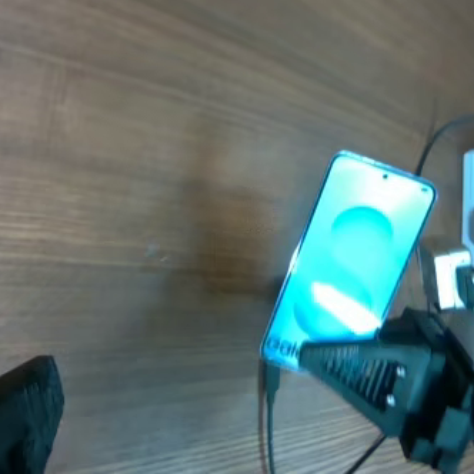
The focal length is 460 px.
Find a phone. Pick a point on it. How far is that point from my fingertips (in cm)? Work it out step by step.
Where the fingertips would meet: at (270, 382), depth ≈ 9.5 cm
Phone: at (374, 204), depth ≈ 28.0 cm
Ahead = object depth - fingertip depth = 28.0 - 9.5 = 18.5 cm
Right of the fingertips ≈ 6.1 cm
Down from the fingertips ≈ -4.2 cm
Straight-line distance = sqrt(ahead^2 + right^2 + down^2) = sqrt(18.5^2 + 6.1^2 + (-4.2)^2) = 19.9 cm
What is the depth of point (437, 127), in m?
0.479
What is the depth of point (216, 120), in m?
0.309
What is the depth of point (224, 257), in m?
0.324
